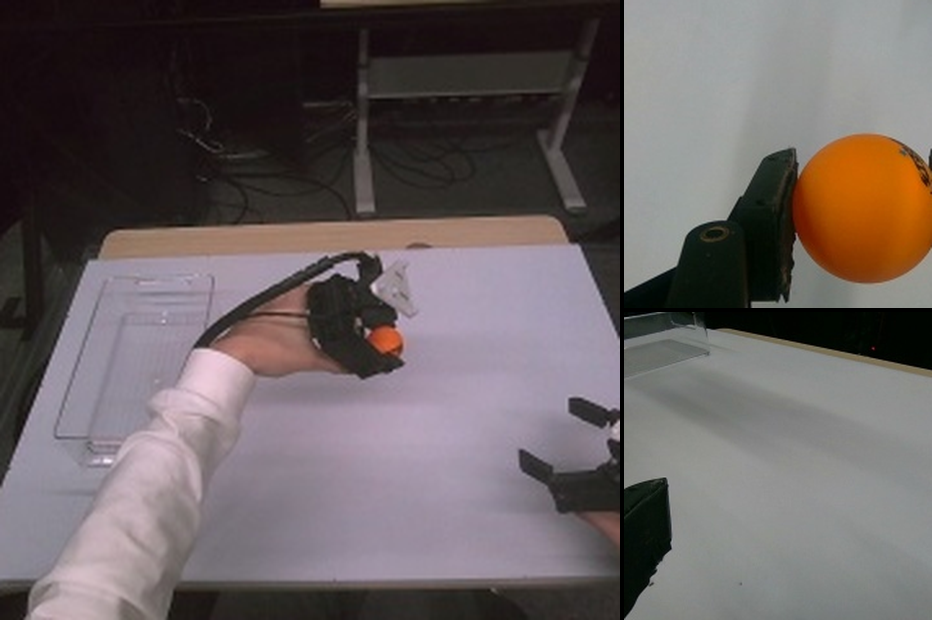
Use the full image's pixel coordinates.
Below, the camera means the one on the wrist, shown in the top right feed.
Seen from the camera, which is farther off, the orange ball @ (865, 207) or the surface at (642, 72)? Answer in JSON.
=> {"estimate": "surface at (642, 72)"}
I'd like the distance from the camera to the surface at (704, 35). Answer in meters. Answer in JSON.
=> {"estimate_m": 0.350}
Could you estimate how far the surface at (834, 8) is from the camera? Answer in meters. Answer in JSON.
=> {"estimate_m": 0.303}
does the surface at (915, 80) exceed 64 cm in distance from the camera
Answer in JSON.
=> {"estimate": false}
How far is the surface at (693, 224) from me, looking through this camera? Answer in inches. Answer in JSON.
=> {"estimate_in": 11.8}
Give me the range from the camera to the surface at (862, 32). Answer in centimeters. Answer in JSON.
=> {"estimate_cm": 28.7}
